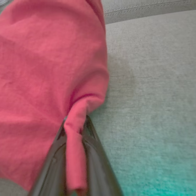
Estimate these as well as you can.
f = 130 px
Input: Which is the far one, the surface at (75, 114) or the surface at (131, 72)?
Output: surface at (131, 72)
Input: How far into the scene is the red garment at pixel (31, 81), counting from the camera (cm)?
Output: 9.2
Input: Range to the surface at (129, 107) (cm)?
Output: 10.5
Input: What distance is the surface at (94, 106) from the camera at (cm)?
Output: 9.5
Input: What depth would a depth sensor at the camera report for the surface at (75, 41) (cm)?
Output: 9.2
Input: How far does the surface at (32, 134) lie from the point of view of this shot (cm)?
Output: 7.8
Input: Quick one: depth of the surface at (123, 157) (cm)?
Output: 8.3
